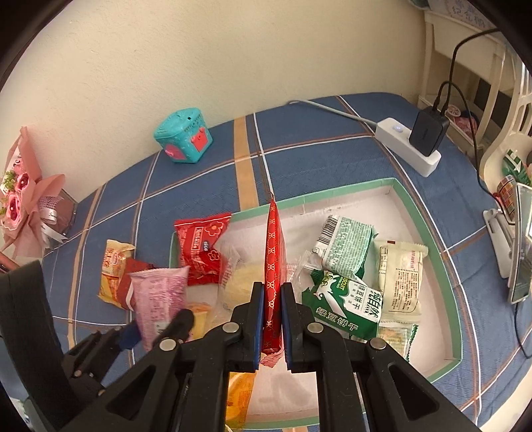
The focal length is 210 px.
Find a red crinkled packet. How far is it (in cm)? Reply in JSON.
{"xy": [198, 236], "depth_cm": 21.0}
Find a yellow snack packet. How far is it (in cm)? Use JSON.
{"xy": [117, 251], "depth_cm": 24.7}
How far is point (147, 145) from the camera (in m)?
0.393
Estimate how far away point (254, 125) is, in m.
0.362
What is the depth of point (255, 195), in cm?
27.6
